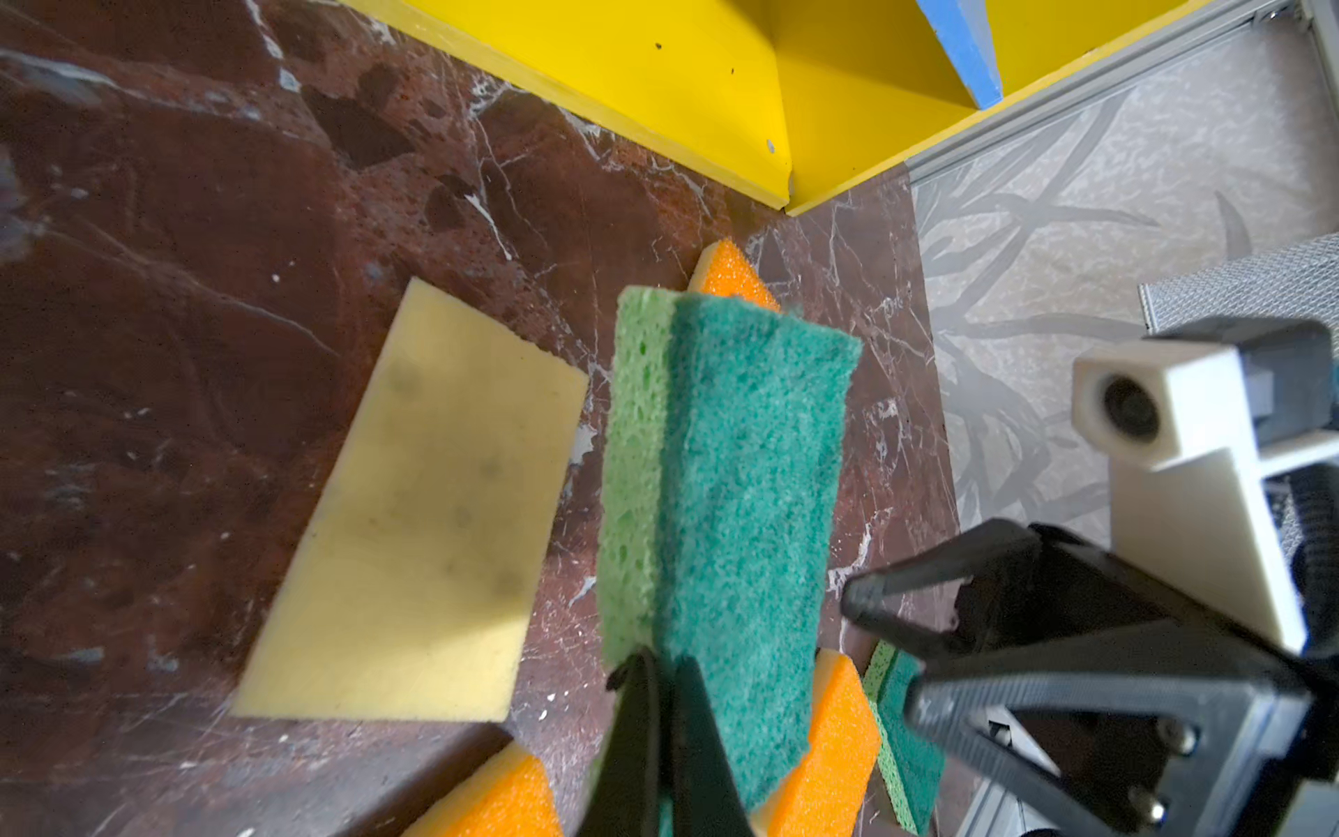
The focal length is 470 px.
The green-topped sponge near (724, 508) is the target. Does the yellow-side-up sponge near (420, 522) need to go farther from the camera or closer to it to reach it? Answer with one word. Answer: closer
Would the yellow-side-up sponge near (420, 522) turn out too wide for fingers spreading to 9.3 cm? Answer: no
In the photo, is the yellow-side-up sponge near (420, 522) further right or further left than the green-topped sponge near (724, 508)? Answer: left
